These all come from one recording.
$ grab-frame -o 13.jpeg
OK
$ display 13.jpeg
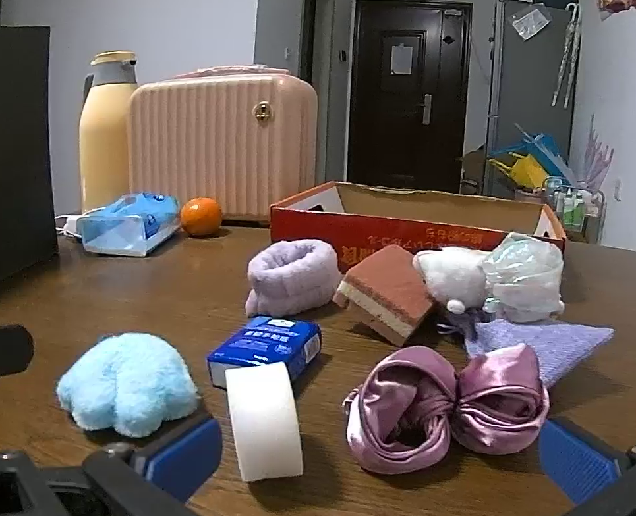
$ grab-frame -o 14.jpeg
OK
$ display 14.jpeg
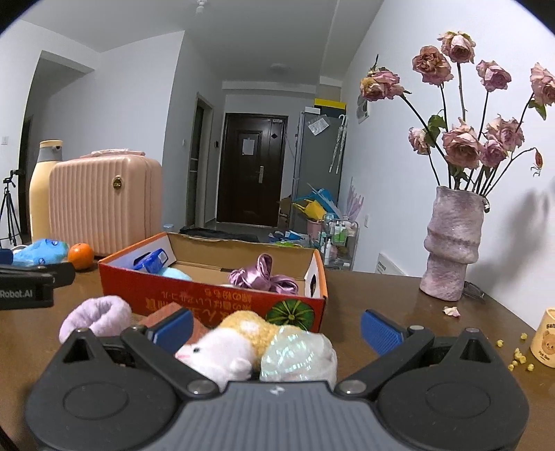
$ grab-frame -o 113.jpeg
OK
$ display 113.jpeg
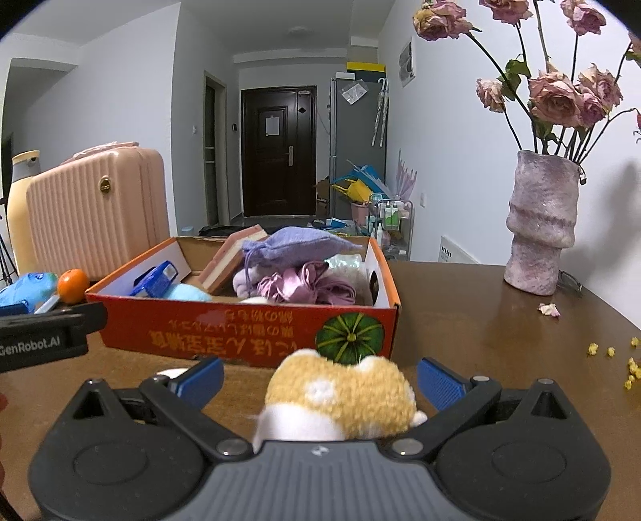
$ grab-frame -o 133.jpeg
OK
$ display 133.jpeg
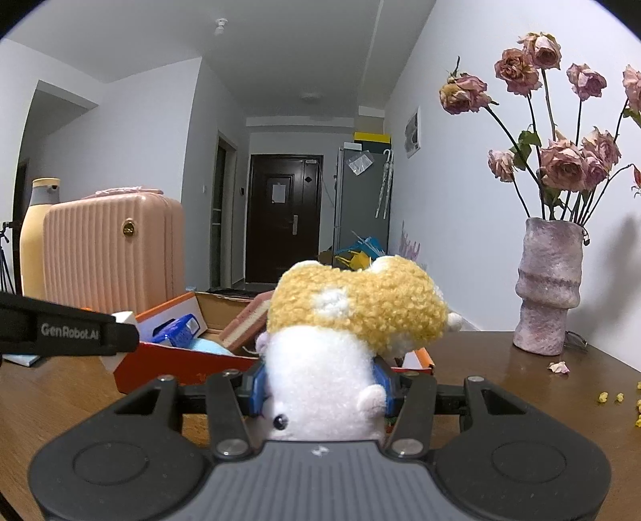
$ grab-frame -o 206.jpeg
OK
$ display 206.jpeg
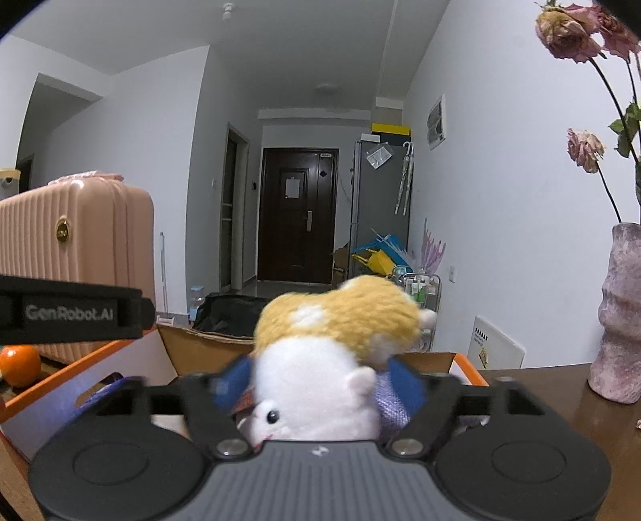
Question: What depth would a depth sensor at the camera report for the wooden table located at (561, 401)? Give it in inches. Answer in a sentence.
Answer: In this image, the depth of the wooden table located at (561, 401) is roughly 10.6 in.

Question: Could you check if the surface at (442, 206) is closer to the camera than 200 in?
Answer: yes

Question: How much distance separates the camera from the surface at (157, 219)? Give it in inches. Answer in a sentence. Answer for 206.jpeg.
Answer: Relative to the camera, the surface at (157, 219) sits at a depth of 93.4 in.

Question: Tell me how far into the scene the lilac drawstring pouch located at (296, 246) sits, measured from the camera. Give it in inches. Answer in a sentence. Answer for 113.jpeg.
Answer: Measured from the camera, the lilac drawstring pouch located at (296, 246) is 11.2 in away.

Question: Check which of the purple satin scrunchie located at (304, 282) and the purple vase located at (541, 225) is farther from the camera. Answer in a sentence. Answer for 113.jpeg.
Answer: Seen from the camera, of the purple satin scrunchie located at (304, 282) and the purple vase located at (541, 225) the further one is the purple vase.

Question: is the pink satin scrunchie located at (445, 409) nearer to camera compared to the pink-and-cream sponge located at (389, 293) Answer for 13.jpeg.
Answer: yes

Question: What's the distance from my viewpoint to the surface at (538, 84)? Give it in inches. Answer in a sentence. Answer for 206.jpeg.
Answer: The distance between the camera and the surface at (538, 84) comes out to 24.1 in.

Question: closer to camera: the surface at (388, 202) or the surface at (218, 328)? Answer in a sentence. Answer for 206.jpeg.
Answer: Comparing the surface at (388, 202) and the surface at (218, 328), the smaller distance from the camera belongs to the surface at (218, 328).

